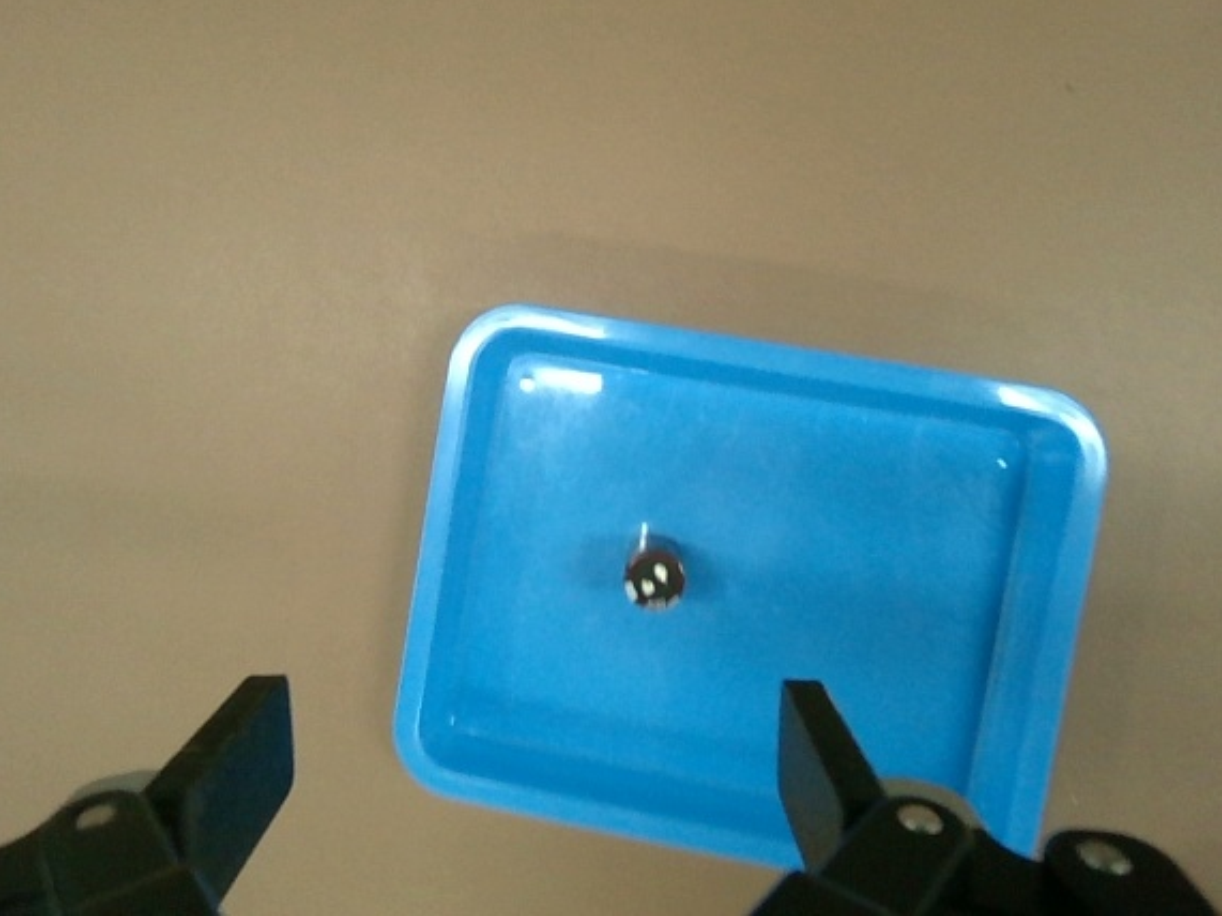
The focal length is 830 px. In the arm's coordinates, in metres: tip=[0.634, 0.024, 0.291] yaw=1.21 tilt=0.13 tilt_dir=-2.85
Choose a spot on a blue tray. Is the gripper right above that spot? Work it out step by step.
Blue tray: at (882, 525)
Spot straight below the gripper: (611, 531)
Offset right in the image ~ 0.145 m
Offset up in the image ~ 0.002 m
Image right, in the arm's axes = (cos(yaw), sin(yaw)) = (cos(1.21), sin(1.21)) = (0.353, 0.936)
Image up, in the arm's axes = (-sin(yaw), cos(yaw)) = (-0.936, 0.353)
Move = offset right * image right + offset up * image up = 0.145 * (0.353, 0.936) + 0.002 * (-0.936, 0.353) = (0.049, 0.136) m
Goal = tip + move = (0.634, 0.024) + (0.049, 0.136) = (0.683, 0.160) m
Distance to move = sqrt(0.049**2 + 0.136**2) = 0.145 m
Lined up (within 0.02 m)? 0.145 >= 0.02, so no
